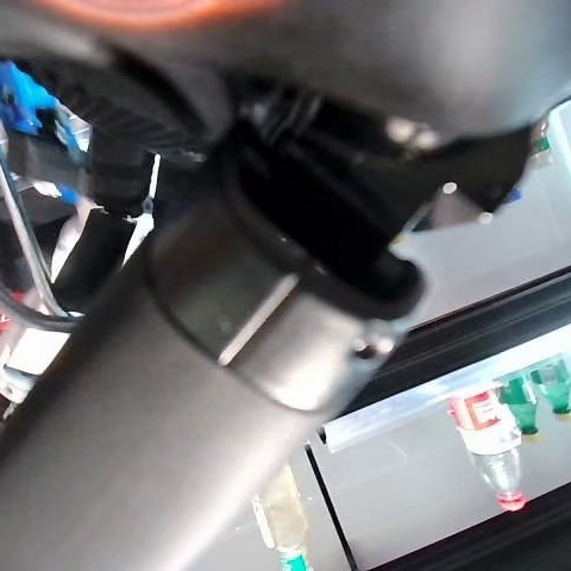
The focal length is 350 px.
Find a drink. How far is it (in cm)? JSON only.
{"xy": [552, 380], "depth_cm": 57.9}
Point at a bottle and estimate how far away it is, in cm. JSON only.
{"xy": [280, 510], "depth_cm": 44.3}
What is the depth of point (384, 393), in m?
0.399
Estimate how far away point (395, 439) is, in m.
0.665
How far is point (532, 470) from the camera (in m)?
0.617
